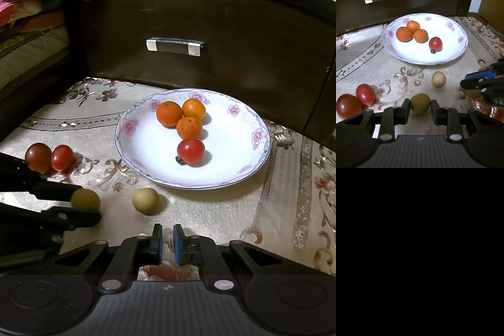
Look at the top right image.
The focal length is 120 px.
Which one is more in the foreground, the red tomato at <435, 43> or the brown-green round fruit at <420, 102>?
The brown-green round fruit
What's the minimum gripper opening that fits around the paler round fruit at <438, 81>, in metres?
0.022 m
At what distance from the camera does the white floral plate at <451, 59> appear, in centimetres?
19.2 cm
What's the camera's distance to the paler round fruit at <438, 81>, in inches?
6.8 in
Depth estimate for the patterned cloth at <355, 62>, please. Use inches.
8.8 in
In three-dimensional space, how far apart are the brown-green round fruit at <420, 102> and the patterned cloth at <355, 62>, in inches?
6.8 in
